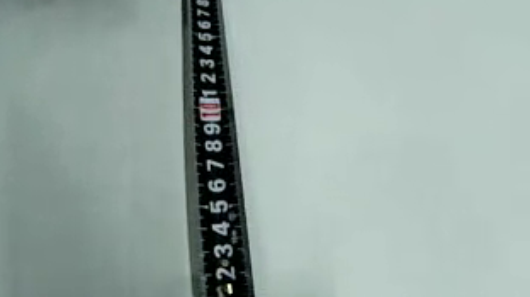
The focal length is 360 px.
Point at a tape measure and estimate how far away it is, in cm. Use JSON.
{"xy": [213, 173], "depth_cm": 16.9}
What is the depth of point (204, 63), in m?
0.195
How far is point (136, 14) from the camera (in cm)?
21.9
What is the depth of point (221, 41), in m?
0.204
